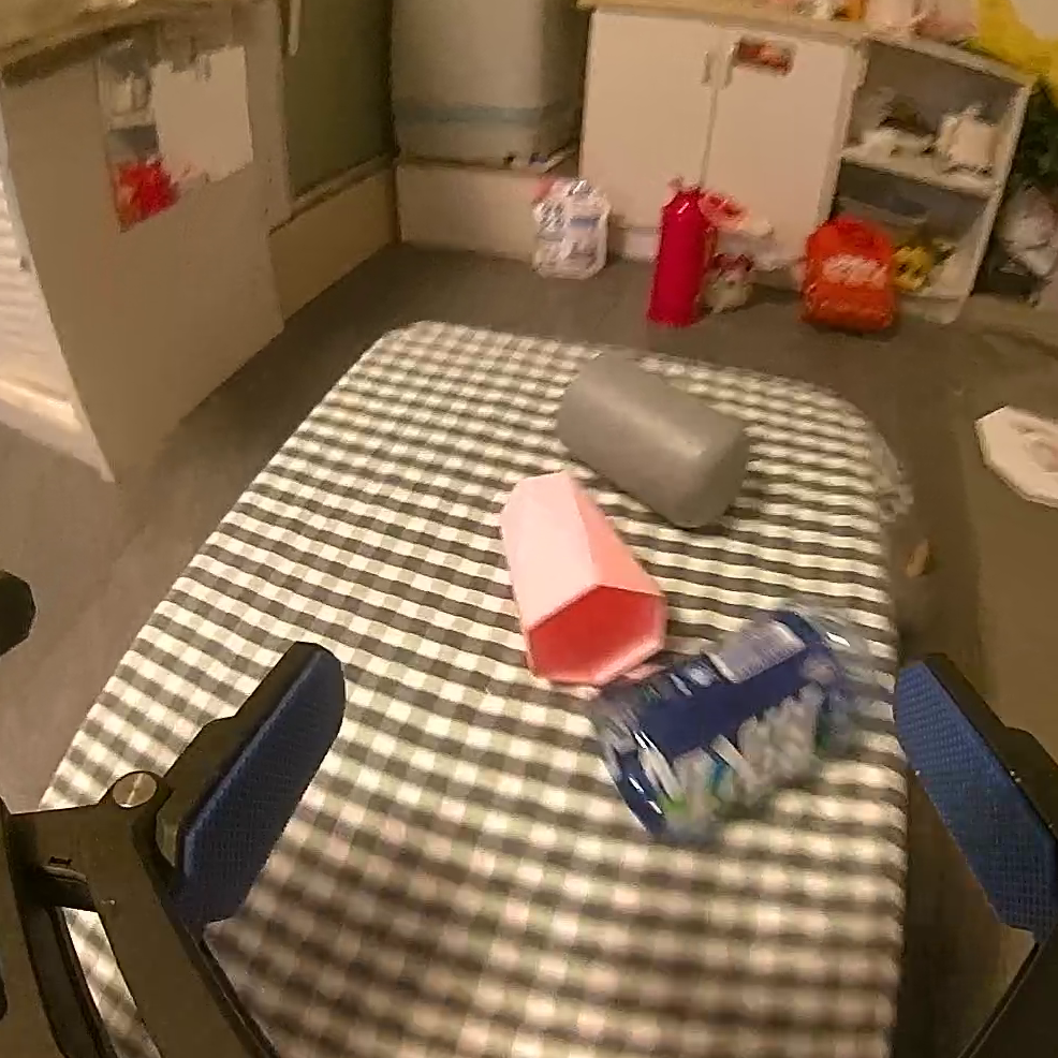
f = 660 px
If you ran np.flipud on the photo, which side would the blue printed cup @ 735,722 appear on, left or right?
right
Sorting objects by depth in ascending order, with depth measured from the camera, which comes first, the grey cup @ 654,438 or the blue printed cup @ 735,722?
the blue printed cup
